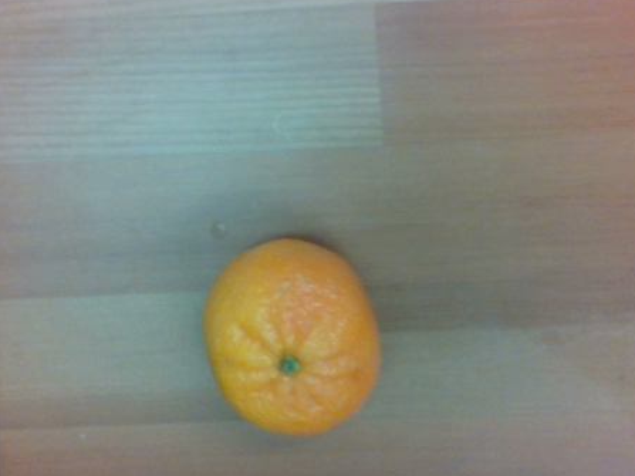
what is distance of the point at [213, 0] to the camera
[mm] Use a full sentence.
The z-distance from the camera to the point at [213, 0] is 258 millimetres.
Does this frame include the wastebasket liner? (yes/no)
no
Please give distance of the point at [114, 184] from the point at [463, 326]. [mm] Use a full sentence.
Measured in 3D, the distance from the point at [114, 184] to the point at [463, 326] is 117 millimetres.
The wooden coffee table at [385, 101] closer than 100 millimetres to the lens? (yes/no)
no
